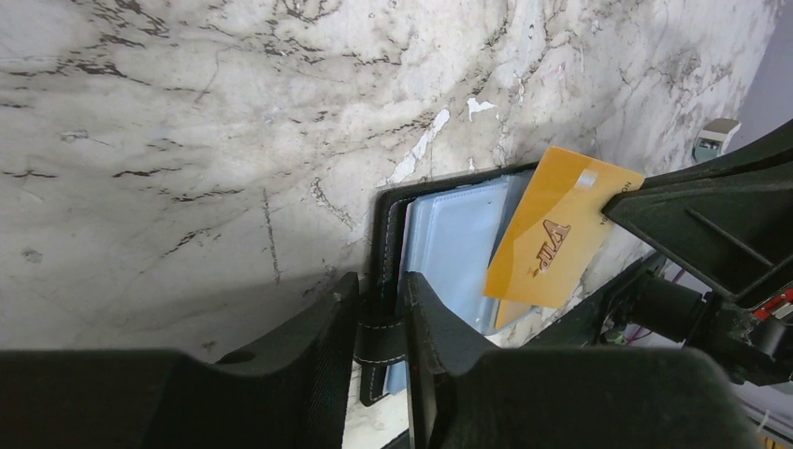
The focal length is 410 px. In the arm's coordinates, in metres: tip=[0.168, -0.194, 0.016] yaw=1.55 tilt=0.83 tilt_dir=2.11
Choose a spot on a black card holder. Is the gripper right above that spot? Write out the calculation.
Black card holder: pixel (381, 334)
Where the gripper would land: (373, 275)
Offset right in the picture: about -0.001 m
Offset up in the picture: about -0.024 m
Picture right, in the arm's axes = (cos(yaw), sin(yaw)) = (cos(1.55), sin(1.55)) = (0.021, 1.000)
Picture up, in the arm's axes = (-sin(yaw), cos(yaw)) = (-1.000, 0.021)
Move = offset right * picture right + offset up * picture up = -0.001 * (0.021, 1.000) + (-0.024) * (-1.000, 0.021) = (0.024, -0.002) m
Goal = tip + move = (0.168, -0.194) + (0.024, -0.002) = (0.192, -0.196) m
Length of the move = sqrt(0.024^2 + (-0.002)^2) = 0.024 m
Lined up (within 0.02 m)? 0.024 >= 0.02, so no
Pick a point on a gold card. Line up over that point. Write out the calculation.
Gold card: pixel (560, 228)
Where the gripper would land: (373, 275)
Offset right in the picture: about 0.102 m
Offset up in the picture: about -0.006 m, after correcting for the viewing angle (in raw pixels, the point is above the landing spot)
Picture right, in the arm's axes = (cos(yaw), sin(yaw)) = (cos(1.55), sin(1.55)) = (0.021, 1.000)
Picture up, in the arm's axes = (-sin(yaw), cos(yaw)) = (-1.000, 0.021)
Move = offset right * picture right + offset up * picture up = 0.102 * (0.021, 1.000) + (-0.006) * (-1.000, 0.021) = (0.008, 0.102) m
Goal = tip + move = (0.168, -0.194) + (0.008, 0.102) = (0.176, -0.092) m
Length of the move = sqrt(0.008^2 + 0.102^2) = 0.102 m
Lined up already (within 0.02 m)? 0.102 >= 0.02, so no
